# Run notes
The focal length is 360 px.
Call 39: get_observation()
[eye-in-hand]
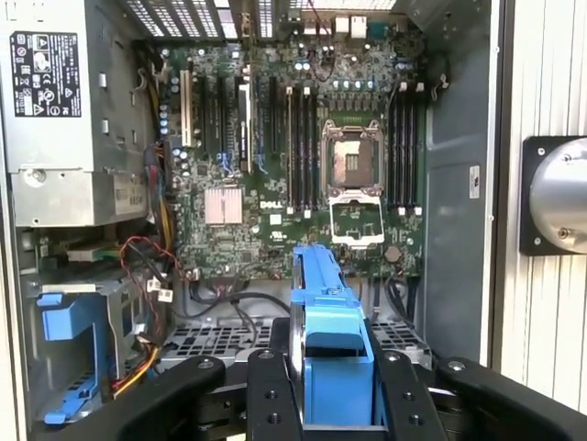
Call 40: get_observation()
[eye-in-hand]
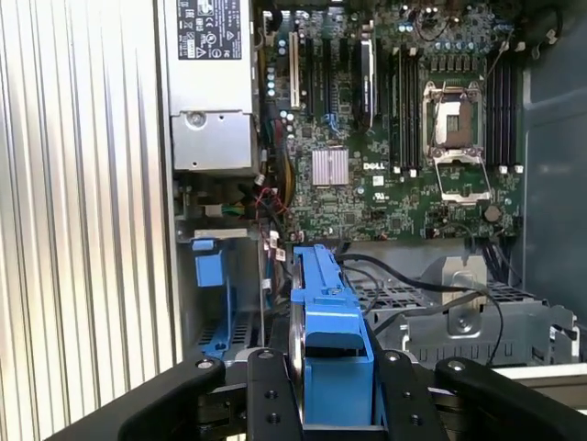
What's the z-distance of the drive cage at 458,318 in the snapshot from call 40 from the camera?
37.9cm.
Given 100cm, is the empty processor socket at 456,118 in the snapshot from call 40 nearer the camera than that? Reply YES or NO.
YES.
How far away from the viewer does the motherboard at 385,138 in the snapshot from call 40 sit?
44.1cm.
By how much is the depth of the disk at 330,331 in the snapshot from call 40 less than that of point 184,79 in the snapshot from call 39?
30.3cm.
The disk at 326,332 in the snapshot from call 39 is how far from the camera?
10.8cm.
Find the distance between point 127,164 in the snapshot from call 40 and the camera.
44.5cm.
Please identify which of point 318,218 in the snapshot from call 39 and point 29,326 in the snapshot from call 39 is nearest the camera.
Point 29,326 in the snapshot from call 39.
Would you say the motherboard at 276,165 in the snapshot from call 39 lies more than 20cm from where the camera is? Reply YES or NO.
YES.
